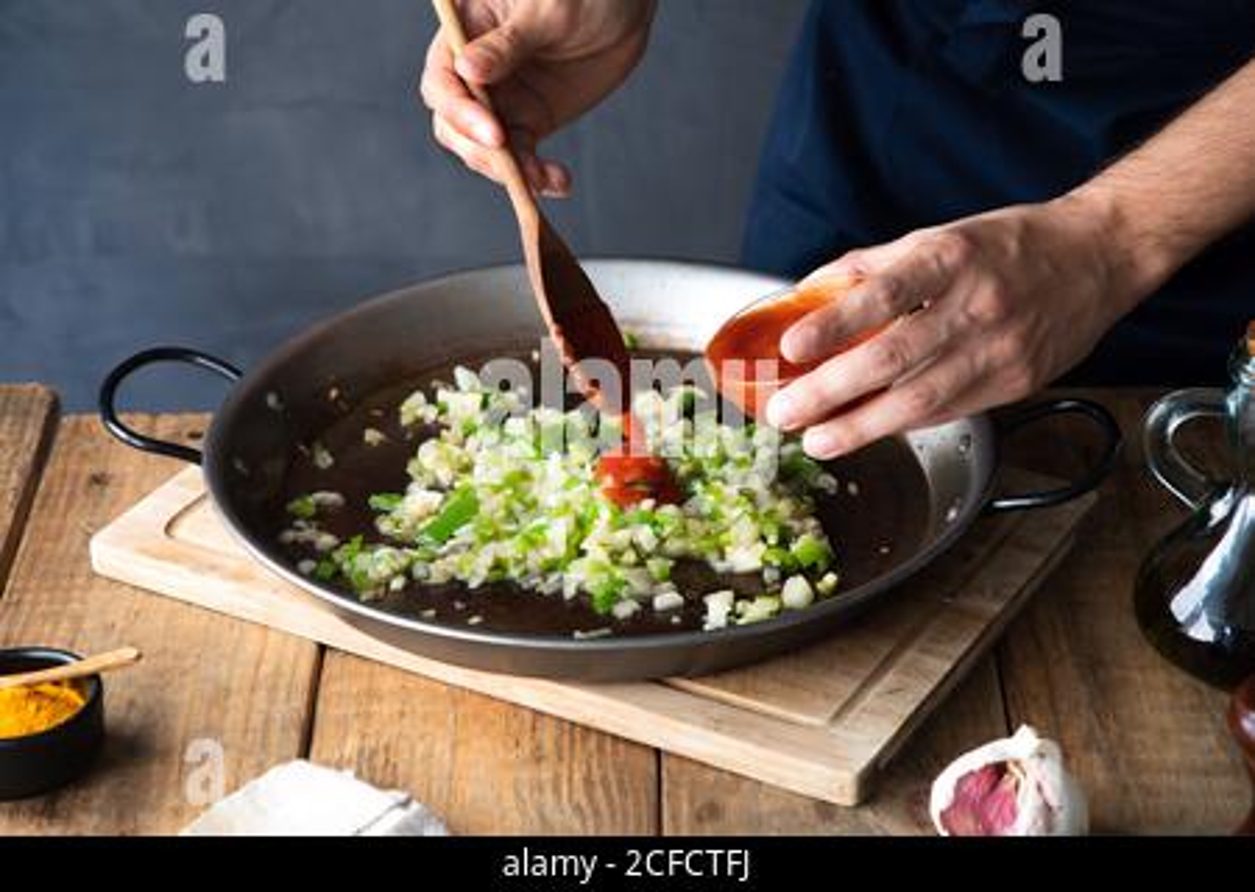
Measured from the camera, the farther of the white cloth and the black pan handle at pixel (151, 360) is the black pan handle.
